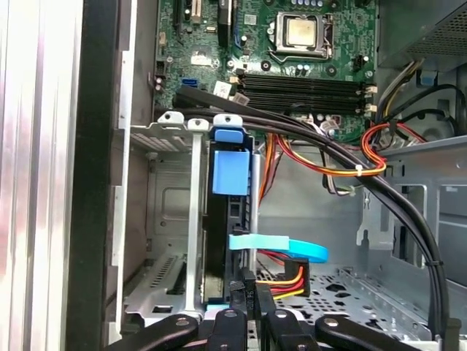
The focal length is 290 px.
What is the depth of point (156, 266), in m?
0.269
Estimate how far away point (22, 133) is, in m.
0.323
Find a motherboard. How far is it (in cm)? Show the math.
Position in the image: (271, 55)
Edge pixels: (156, 63), (373, 71)
Apparent size = √((373 − 156)² + (71 − 63)²) = 217 px
Actual size ≈ 24.4 cm
Depth = focal length × actual size / apparent size = 290 × 24.4 / 217 = 32.6 cm
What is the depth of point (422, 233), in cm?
21.3
